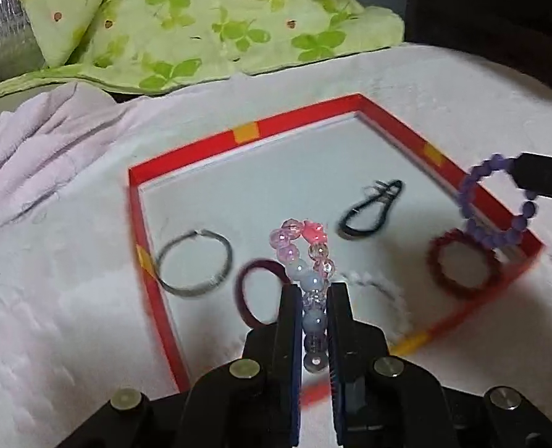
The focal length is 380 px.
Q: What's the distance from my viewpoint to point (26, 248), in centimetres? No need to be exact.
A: About 34 cm.
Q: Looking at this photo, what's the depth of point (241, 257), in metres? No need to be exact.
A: About 0.29 m.
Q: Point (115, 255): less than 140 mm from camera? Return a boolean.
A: False
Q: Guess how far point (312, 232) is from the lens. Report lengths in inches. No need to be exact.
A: About 6 in.
